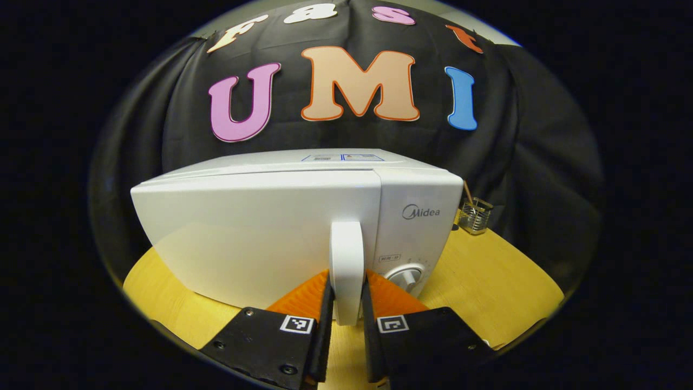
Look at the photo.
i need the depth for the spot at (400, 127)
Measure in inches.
Roughly 18.1 inches.

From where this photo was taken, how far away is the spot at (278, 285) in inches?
Roughly 5.7 inches.

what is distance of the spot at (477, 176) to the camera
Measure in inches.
Roughly 21.1 inches.

